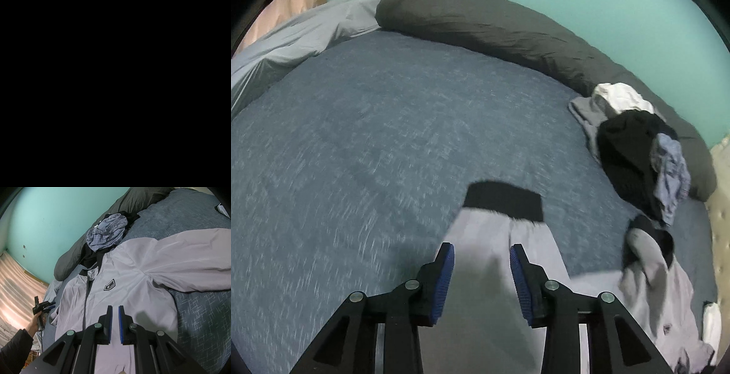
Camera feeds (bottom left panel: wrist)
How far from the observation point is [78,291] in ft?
1.134

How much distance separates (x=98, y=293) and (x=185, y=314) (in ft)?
0.844

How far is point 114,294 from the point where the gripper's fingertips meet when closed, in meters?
0.101

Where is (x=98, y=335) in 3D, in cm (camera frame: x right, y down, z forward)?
(-1.4, 4.7, 7.1)

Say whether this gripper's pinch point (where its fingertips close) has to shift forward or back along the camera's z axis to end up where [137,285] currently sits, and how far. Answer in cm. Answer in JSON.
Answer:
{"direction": "forward", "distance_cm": 4.7}

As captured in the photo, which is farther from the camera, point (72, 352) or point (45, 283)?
point (45, 283)

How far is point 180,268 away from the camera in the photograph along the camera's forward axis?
12.0 centimetres

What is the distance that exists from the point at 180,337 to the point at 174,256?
0.151 metres

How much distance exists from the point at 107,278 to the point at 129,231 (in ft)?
1.188

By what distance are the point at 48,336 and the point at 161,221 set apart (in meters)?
1.155

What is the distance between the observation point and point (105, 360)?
5.51 inches

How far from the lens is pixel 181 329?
0.318 ft

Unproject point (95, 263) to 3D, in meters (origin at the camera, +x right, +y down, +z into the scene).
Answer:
(-0.118, -0.139, 0.537)

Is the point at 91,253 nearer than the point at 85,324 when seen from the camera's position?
No

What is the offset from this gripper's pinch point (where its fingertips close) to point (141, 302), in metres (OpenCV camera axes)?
(0.049, -0.005, 0.024)

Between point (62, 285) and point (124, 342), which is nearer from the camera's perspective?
point (124, 342)

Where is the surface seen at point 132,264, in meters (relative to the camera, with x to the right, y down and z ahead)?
(0.049, -0.054, 0.226)

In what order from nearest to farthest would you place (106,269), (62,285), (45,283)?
(106,269)
(62,285)
(45,283)

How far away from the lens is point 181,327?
9.8 cm

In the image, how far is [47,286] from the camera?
187.1cm

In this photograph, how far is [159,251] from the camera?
0.178m

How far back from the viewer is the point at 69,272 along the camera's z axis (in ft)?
3.467

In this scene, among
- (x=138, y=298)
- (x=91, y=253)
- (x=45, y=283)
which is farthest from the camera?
(x=45, y=283)

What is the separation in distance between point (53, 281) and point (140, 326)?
169.8cm

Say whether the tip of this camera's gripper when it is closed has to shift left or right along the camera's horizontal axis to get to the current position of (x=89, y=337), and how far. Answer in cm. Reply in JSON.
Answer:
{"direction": "left", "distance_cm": 2.1}

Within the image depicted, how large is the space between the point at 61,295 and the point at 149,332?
100.9 centimetres

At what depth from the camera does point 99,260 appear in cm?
40.1
